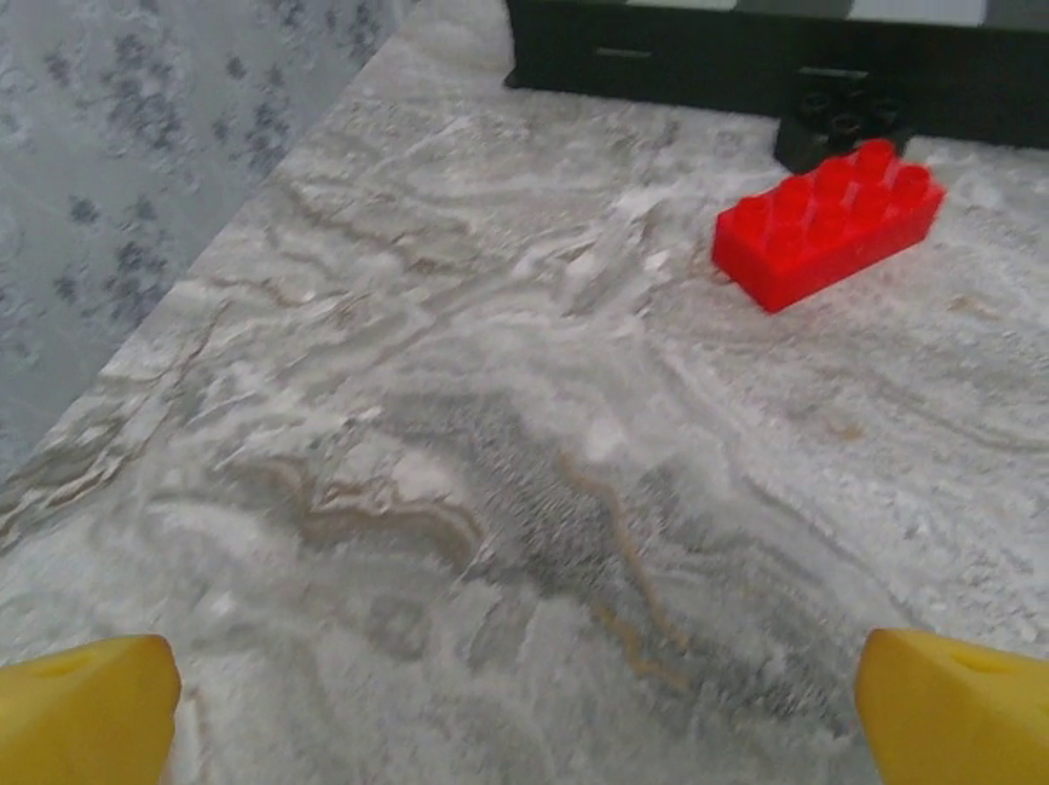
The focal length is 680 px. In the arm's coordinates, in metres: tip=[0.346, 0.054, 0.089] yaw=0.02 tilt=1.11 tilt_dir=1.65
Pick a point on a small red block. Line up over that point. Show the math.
Small red block: pixel (789, 241)
Spot straight below the gripper: (552, 771)
Error right in the image ≈ 0.078 m
Error up in the image ≈ 0.135 m
Image right, in the arm's axes = (cos(yaw), sin(yaw)) = (cos(0.02), sin(0.02)) = (1.000, 0.020)
Image up, in the arm's axes = (-sin(yaw), cos(yaw)) = (-0.020, 1.000)
Move = error right · image right + error up · image up = 0.078 · (1.000, 0.020) + 0.135 · (-0.020, 1.000) = (0.075, 0.137) m
New position = tip + move = (0.346, 0.054) + (0.075, 0.137) = (0.421, 0.191) m
Length of the move = √(0.075² + 0.137²) = 0.156 m
Lined up before moving (within 0.02 m)? 0.156 ≥ 0.02, so no
